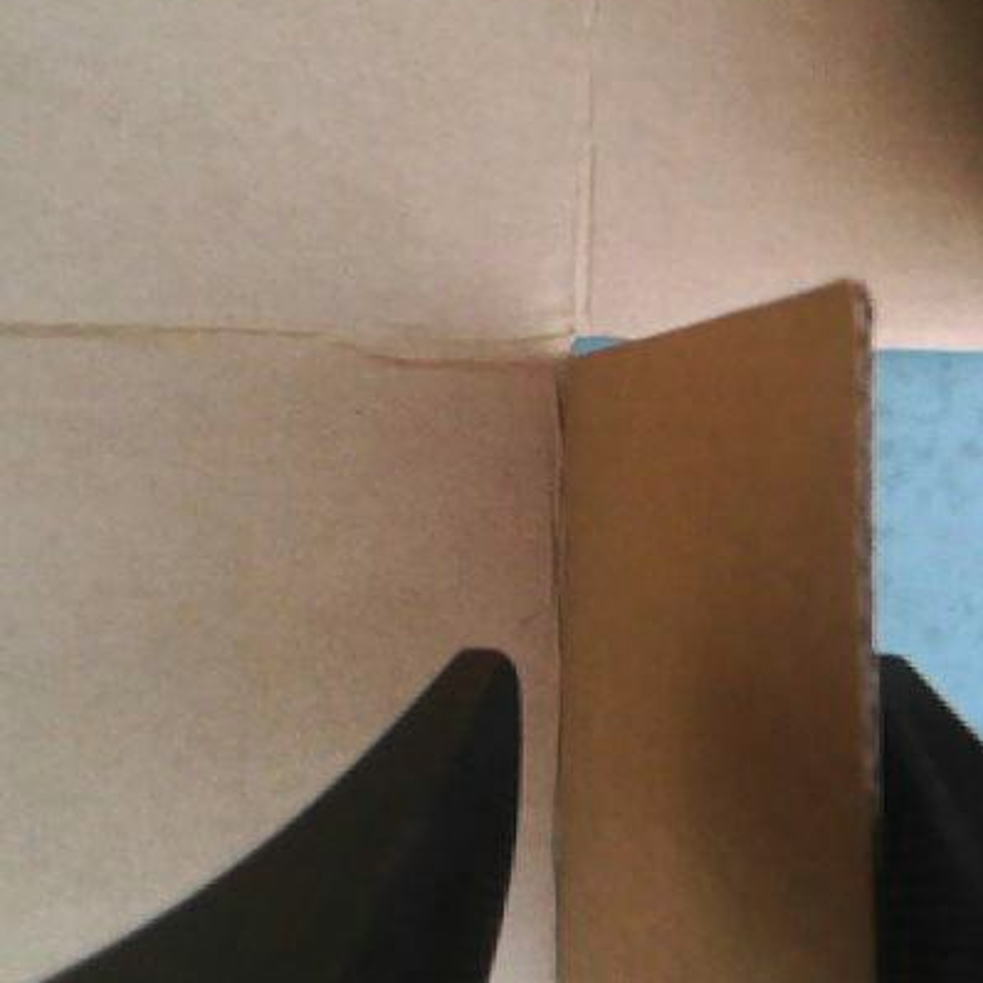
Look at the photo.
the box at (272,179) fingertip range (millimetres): 90
